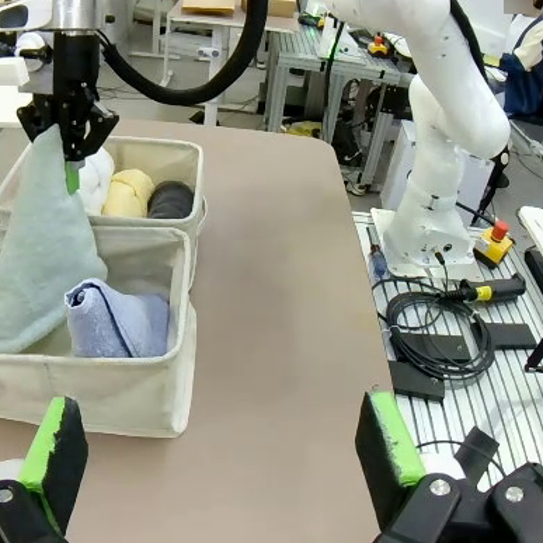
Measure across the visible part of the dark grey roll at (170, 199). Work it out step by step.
Actual size ≈ 6.9 cm
Opposite edges: (149, 199), (194, 199)
Size in pixels = 194 - 149 = 45 px
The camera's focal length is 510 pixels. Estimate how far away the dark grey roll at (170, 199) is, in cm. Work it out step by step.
Depth = focal length * actual size / size in pixels = 510 * 6.9 / 45 = 78.2 cm
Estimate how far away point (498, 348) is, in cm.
88.3
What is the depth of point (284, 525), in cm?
48.8
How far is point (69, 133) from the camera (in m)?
0.514
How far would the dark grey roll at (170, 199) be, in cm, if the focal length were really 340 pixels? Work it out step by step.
Depth = focal length * actual size / size in pixels = 340 * 6.9 / 45 = 52.1 cm
